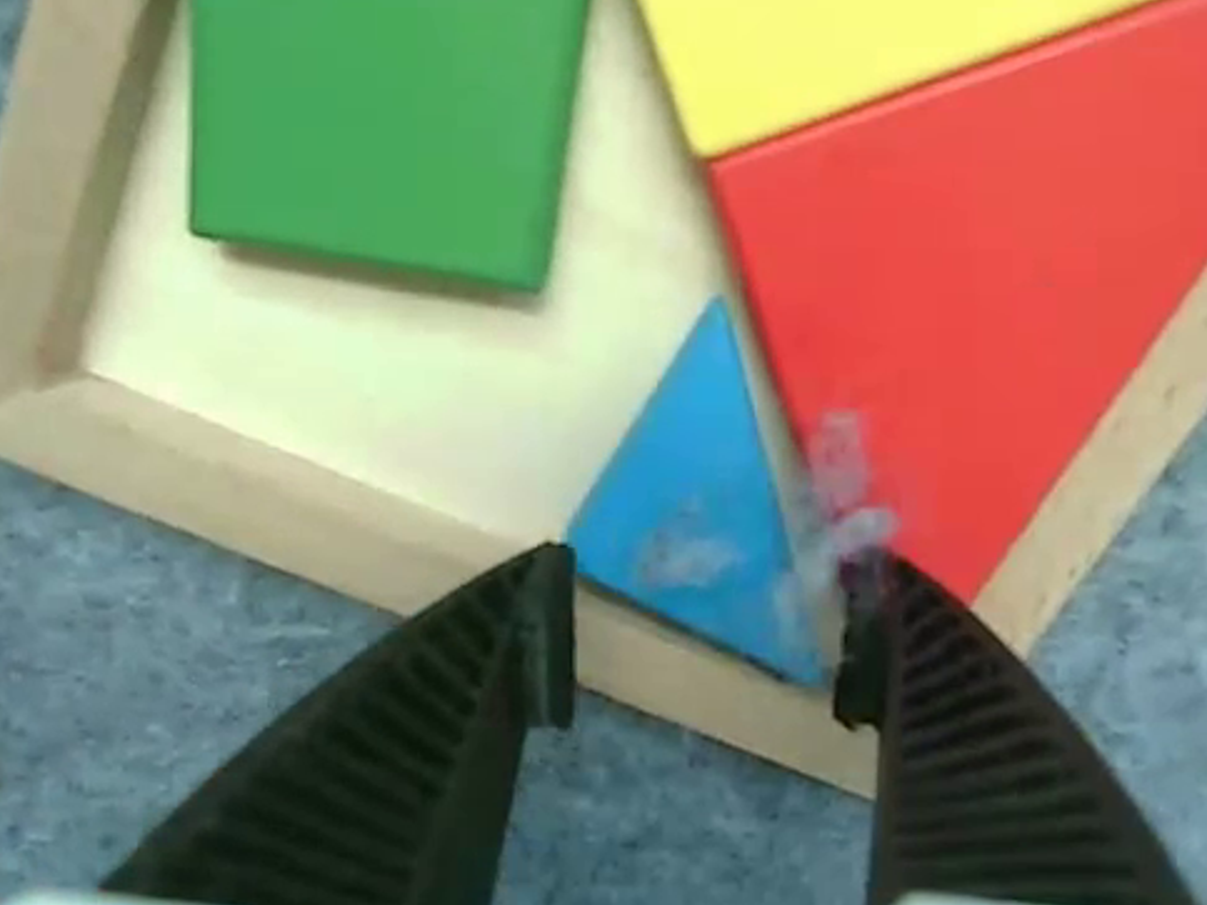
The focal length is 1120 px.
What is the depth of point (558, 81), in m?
0.104
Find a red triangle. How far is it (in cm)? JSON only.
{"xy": [1018, 268], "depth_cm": 11.1}
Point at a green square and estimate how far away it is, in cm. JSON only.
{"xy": [388, 71], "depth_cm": 10.4}
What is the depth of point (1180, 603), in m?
0.134
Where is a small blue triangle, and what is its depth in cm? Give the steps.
Location: (683, 506)
Edges: (572, 546), (777, 490)
Apparent size = √((777 − 572)² + (546 − 490)²) = 213 px
Real size ≈ 2.4 cm
Distance from the camera = focal length × real size / apparent size = 1120 × 2.4 / 213 = 12.6 cm
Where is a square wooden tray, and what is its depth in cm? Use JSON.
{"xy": [58, 166], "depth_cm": 10.9}
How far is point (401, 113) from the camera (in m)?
0.105
